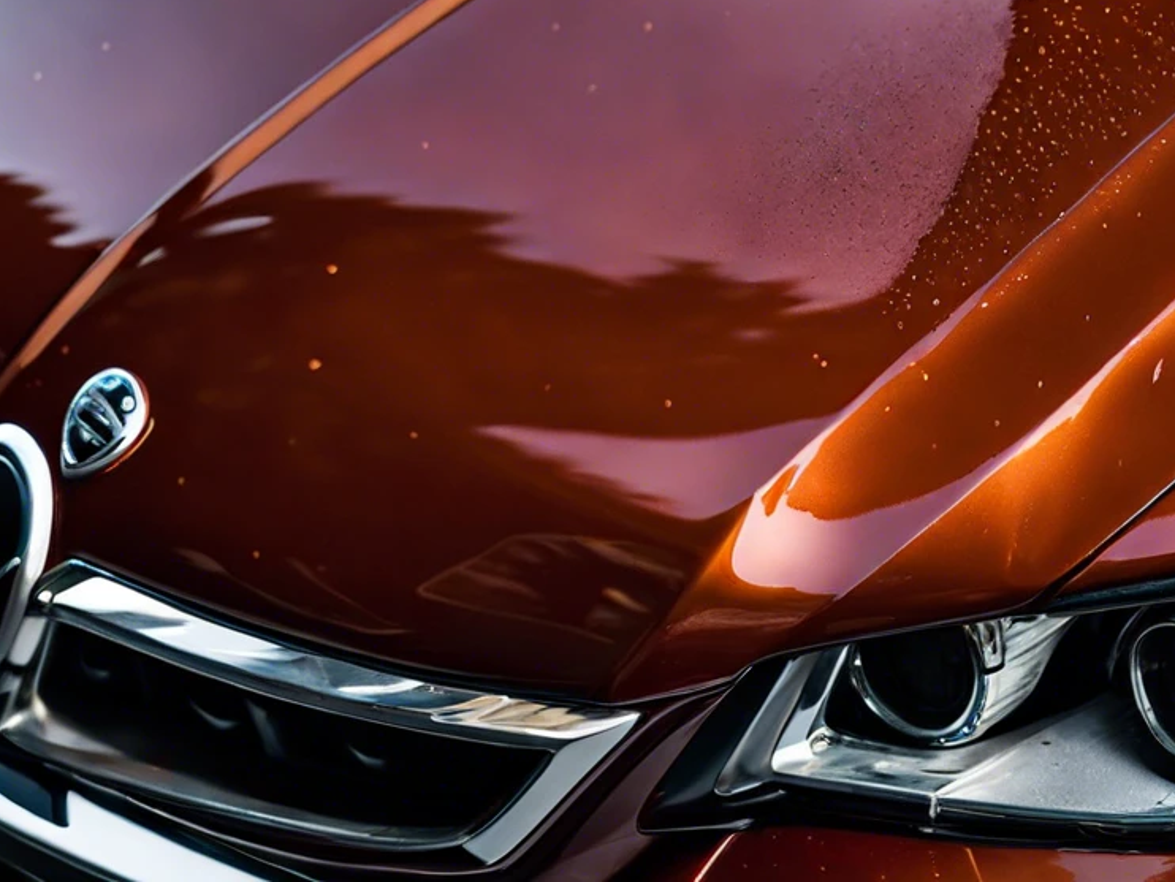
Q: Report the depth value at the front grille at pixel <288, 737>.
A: Looks like 1.65 metres.
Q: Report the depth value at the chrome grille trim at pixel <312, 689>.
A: Looks like 1.58 metres.
